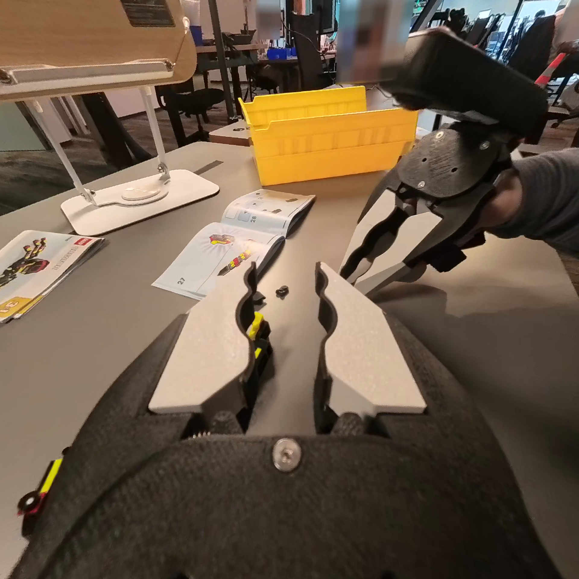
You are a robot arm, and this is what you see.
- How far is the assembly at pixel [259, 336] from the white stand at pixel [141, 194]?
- around 371 mm
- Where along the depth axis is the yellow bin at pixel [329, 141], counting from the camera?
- around 409 mm
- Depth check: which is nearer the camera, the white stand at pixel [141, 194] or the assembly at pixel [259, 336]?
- the assembly
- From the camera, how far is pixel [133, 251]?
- around 312 mm
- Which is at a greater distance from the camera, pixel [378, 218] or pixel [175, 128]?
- pixel [175, 128]
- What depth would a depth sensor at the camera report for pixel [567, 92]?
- around 3072 mm
